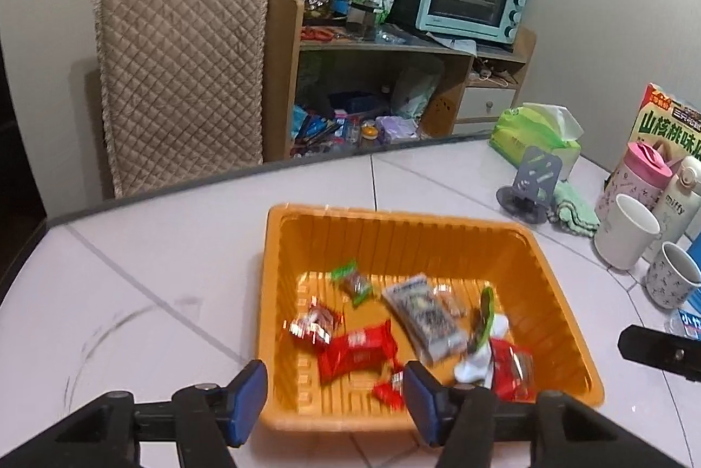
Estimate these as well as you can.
Q1. Report the point-to-point distance between the white mug at pixel <625, 231> and the white wrapper at pixel <478, 356>. Roughly is fine.
A1. It comes to 13 inches.

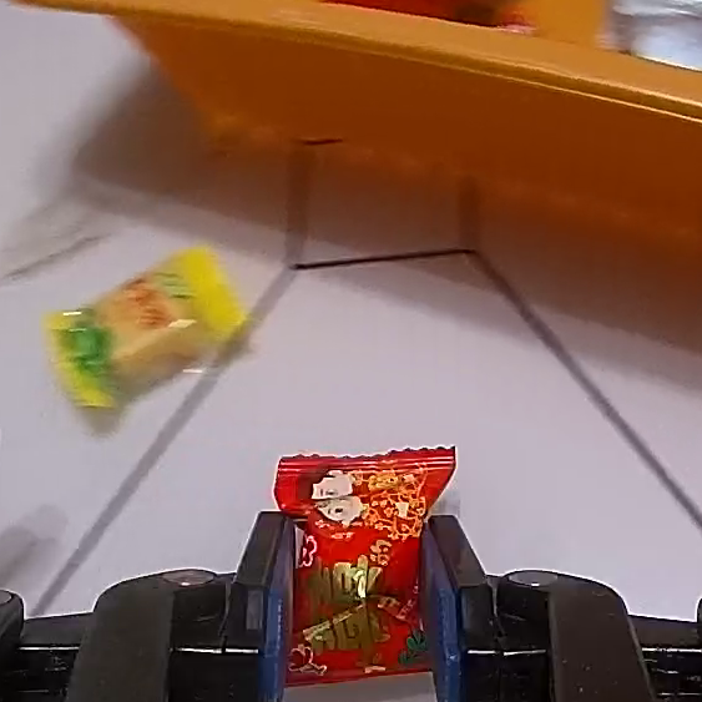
Q2. Report the point-to-point distance between the red printed candy at pixel <358, 575> and the yellow candy at pixel <146, 332>. Roughly is fine.
A2. It comes to 4 inches.

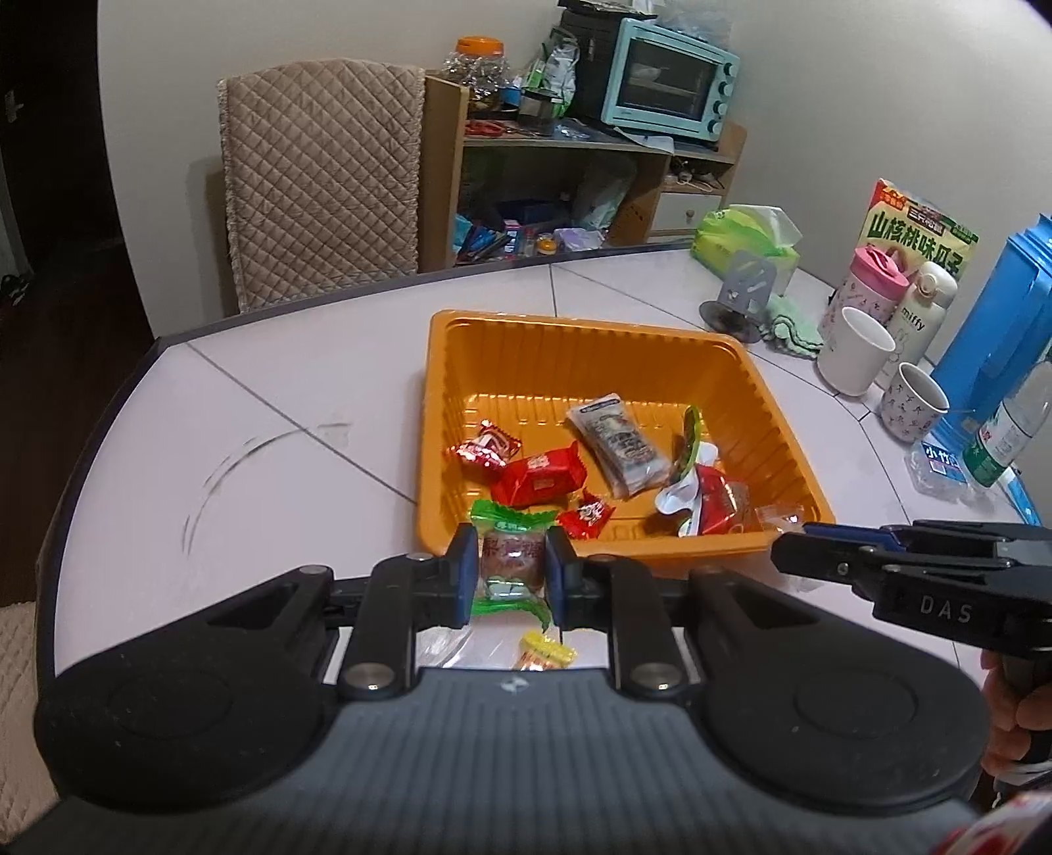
Q3. Report the point-to-point distance between the tabletop at pixel <277, 421> and the grey packet at pixel <615, 442>. Roughly is fine.
A3. It comes to 11 inches.

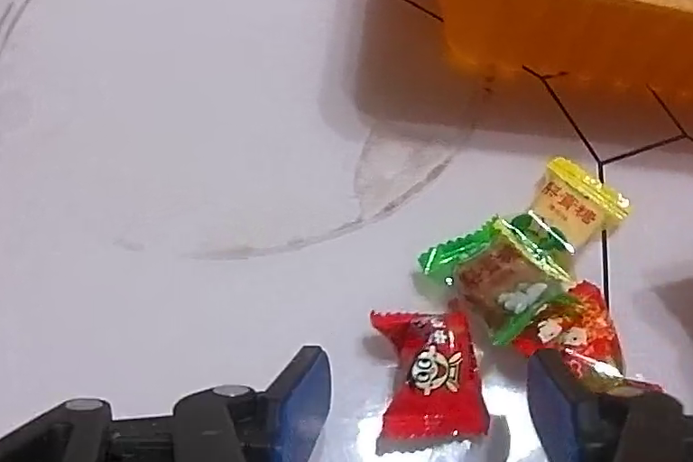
Q4. Report the point-to-point distance between the tray at pixel <677, 69> and the yellow candy at pixel <577, 205>. Roughly is fine.
A4. It comes to 3 inches.

